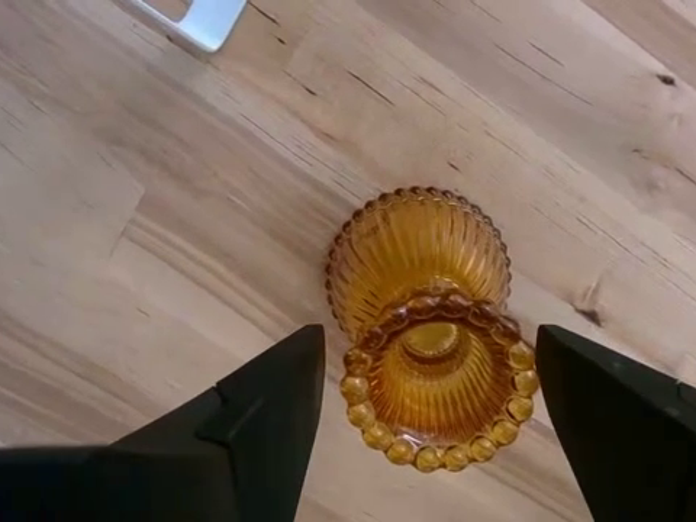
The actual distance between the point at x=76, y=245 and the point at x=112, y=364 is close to 0.049 m.
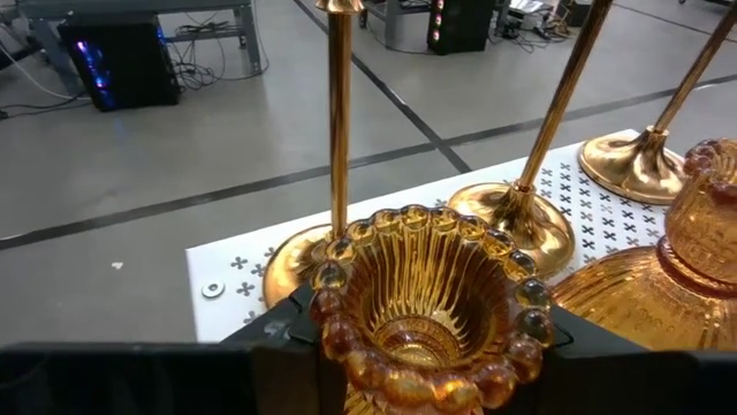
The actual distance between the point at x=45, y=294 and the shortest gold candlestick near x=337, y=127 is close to 1.631 m.
